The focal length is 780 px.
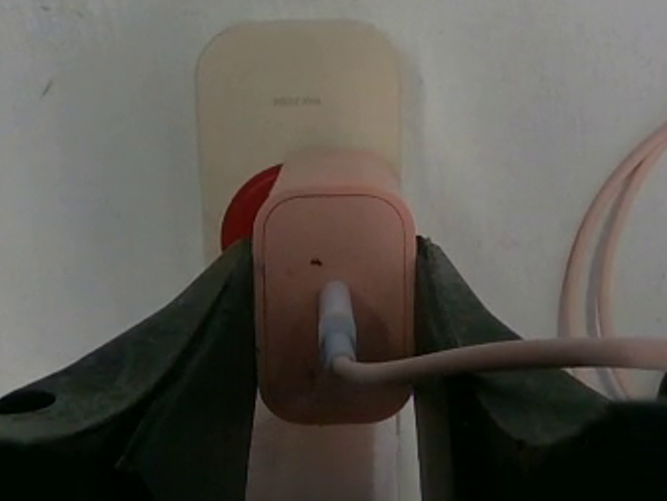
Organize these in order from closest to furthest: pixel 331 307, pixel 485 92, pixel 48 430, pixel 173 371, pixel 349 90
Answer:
pixel 48 430, pixel 173 371, pixel 331 307, pixel 349 90, pixel 485 92

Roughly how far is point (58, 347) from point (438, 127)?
4.56 inches

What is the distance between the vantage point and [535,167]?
0.199 m

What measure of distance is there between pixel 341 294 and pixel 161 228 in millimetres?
99

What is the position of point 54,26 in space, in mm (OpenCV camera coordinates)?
(-67, -54, 185)

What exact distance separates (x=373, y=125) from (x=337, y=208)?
48 millimetres

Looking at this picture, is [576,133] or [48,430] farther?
[576,133]

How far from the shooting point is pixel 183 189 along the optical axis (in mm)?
199

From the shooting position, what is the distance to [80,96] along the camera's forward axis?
0.191 metres

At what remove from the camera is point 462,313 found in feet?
0.350

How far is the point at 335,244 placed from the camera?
0.417ft

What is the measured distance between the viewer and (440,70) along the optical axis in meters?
0.190

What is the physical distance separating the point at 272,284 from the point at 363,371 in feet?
0.127

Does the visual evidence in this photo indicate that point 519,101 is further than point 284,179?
Yes

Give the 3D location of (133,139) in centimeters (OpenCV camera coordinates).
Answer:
(-5.0, -2.8, 19.5)

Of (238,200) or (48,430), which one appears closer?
(48,430)

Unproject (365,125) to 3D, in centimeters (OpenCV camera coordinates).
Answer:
(0.7, -2.7, 16.9)

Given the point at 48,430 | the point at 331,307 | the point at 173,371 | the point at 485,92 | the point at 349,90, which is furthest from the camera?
the point at 485,92

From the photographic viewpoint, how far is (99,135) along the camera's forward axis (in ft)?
0.637

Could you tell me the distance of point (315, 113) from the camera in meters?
0.167

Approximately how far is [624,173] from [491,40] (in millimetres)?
50

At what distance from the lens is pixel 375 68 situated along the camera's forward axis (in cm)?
16.6
